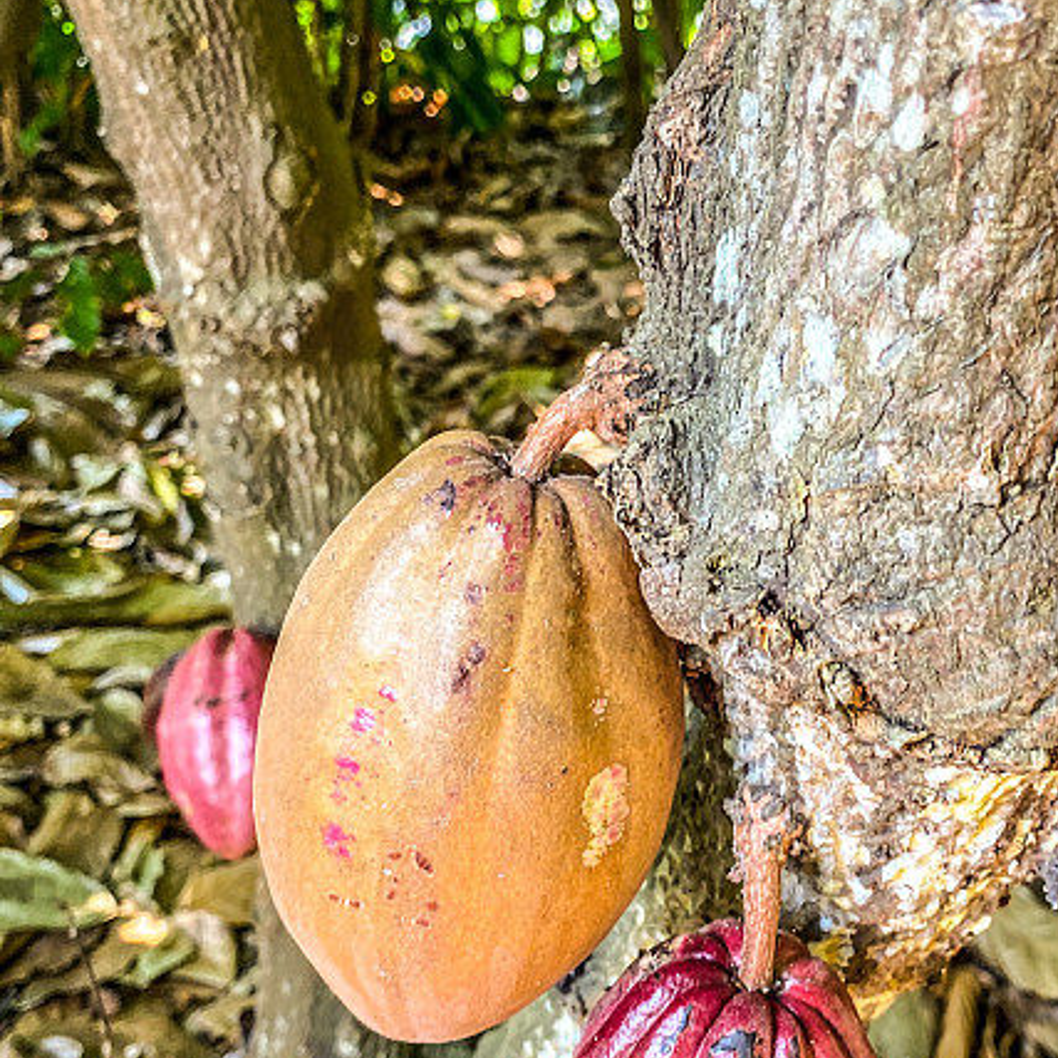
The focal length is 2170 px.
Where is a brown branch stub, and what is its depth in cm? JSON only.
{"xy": [759, 878], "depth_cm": 60.2}
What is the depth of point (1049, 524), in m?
0.549
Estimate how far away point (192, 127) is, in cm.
74.1
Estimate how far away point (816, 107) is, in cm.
51.7
